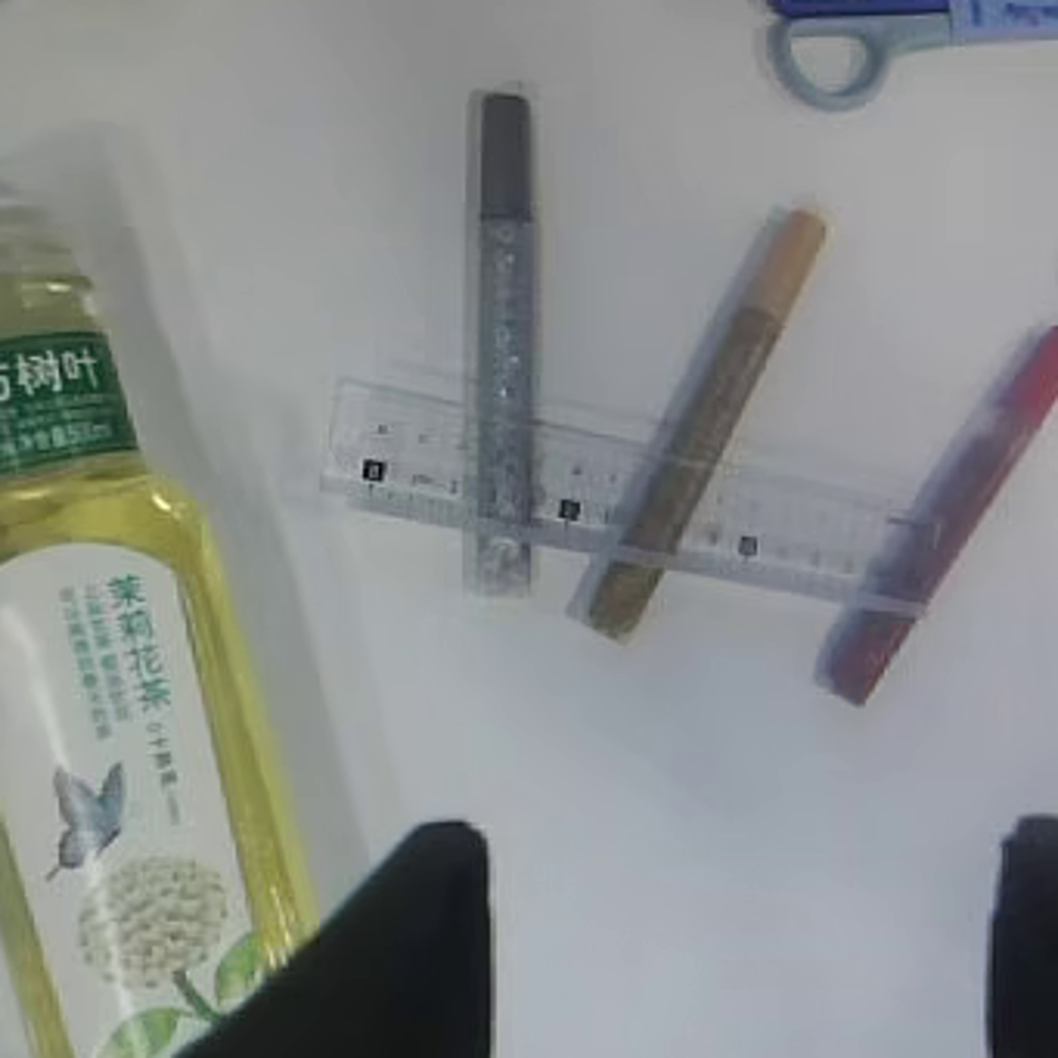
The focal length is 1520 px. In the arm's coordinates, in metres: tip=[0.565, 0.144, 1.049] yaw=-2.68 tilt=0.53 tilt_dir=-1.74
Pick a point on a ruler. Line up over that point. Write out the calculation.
Ruler: pixel (767, 529)
Spot straight below the gripper: (360, 700)
Gap right in the picture ≈ 0.108 m
Gap up in the picture ≈ 0.047 m
Picture right, in the arm's axes = (cos(yaw), sin(yaw)) = (cos(-2.68), sin(-2.68)) = (-0.895, -0.445)
Picture up, in the arm's axes = (-sin(yaw), cos(yaw)) = (0.445, -0.895)
Move = gap right × picture right + gap up × picture up = 0.108 × (-0.895, -0.445) + 0.047 × (0.445, -0.895) = (-0.076, -0.090) m
Target = tip + move = (0.565, 0.144) + (-0.076, -0.090) = (0.489, 0.054) m
Length of the move = √((-0.076)² + (-0.090)²) = 0.118 m
Lined up before moving (within 0.02 m)? 0.118 ≥ 0.02, so no
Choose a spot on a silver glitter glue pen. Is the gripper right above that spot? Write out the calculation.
Silver glitter glue pen: pixel (507, 311)
Spot straight below the gripper: (360, 700)
Gap right in the picture ≈ 0.034 m
Gap up in the picture ≈ 0.102 m
Picture right, in the arm's axes = (cos(yaw), sin(yaw)) = (cos(-2.68), sin(-2.68)) = (-0.895, -0.445)
Picture up, in the arm's axes = (-sin(yaw), cos(yaw)) = (0.445, -0.895)
Move = gap right × picture right + gap up × picture up = 0.034 × (-0.895, -0.445) + 0.102 × (0.445, -0.895) = (0.015, -0.106) m
Target = tip + move = (0.565, 0.144) + (0.015, -0.106) = (0.580, 0.038) m
Length of the move = √(0.015² + (-0.106)²) = 0.107 m
Lined up (within 0.02 m)? 0.107 ≥ 0.02, so no
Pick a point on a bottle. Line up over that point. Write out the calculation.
Bottle: pixel (113, 752)
Spot straight below the gripper: (360, 700)
Gap right in the picture ≈ -0.055 m
Gap up in the picture ≈ -0.006 m
Picture right, in the arm's axes = (cos(yaw), sin(yaw)) = (cos(-2.68), sin(-2.68)) = (-0.895, -0.445)
Picture up, in the arm's axes = (-sin(yaw), cos(yaw)) = (0.445, -0.895)
Move = gap right × picture right + gap up × picture up = -0.055 × (-0.895, -0.445) + (-0.006) × (0.445, -0.895) = (0.047, 0.030) m
Target = tip + move = (0.565, 0.144) + (0.047, 0.030) = (0.612, 0.174) m
Length of the move = √(0.047² + 0.030²) = 0.056 m
Lined up before moving (within 0.02 m)? 0.056 ≥ 0.02, so no
